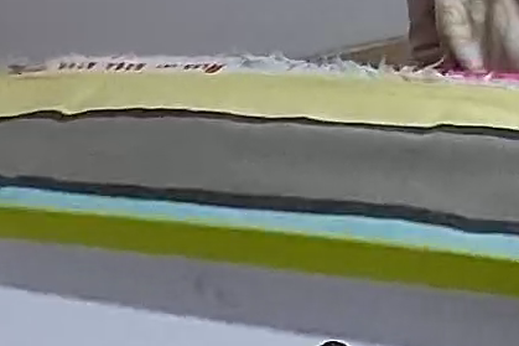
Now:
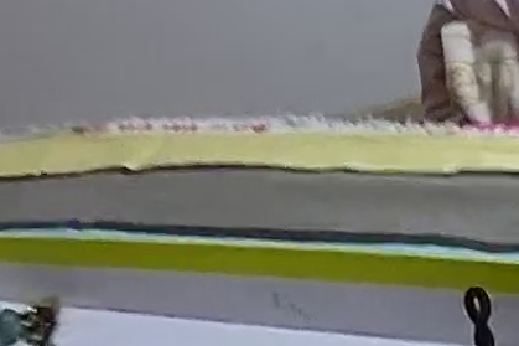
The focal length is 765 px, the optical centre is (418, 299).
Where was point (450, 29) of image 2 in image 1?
out of view
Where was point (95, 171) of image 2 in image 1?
[27, 116]
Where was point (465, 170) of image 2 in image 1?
[444, 125]
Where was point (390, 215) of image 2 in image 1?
[352, 179]
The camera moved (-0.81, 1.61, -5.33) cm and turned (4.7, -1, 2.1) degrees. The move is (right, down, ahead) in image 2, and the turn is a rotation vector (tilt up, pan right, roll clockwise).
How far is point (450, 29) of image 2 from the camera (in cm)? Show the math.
Match in image 1: out of view, so can't triangulate
Depth ≈ 64.2 cm
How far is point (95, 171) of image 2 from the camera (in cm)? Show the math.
Match in image 1: (27, 116)
Lens distortion: too large to triangulate
Depth ≈ 38.5 cm
